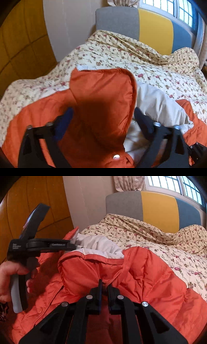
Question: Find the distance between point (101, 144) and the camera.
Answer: about 116 millimetres

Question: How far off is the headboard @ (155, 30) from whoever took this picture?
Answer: about 453 millimetres

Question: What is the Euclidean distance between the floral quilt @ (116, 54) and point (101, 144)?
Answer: about 625 millimetres

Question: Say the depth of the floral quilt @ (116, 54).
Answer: about 612 millimetres

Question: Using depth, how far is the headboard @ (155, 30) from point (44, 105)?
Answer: about 859 millimetres

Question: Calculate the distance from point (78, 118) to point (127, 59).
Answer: about 608 millimetres

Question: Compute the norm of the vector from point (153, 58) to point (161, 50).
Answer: about 131 millimetres

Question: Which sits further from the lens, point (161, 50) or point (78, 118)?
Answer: point (161, 50)

